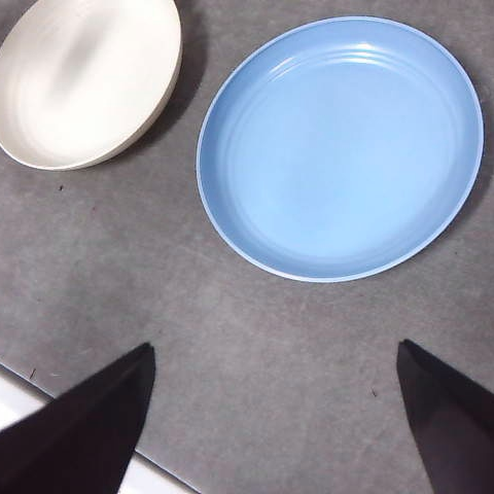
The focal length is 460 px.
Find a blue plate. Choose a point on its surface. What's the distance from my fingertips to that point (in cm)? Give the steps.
Where the fingertips would meet: at (279, 357), depth ≈ 12.3 cm
Blue plate: at (340, 151), depth ≈ 34.4 cm
Forward = object depth − fingertip depth = 34.4 − 12.3 = 22.1 cm
Right of the fingertips ≈ 4.7 cm
Down from the fingertips ≈ -9.9 cm
Total distance = √(forward² + right² + down²) = √(22.1² + 4.7² + (-9.9)²) = 24.7 cm
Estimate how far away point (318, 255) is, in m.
0.33
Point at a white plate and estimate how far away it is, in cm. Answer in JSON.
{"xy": [85, 69], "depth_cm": 43.7}
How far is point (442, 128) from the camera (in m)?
0.32
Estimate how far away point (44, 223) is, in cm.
41.0
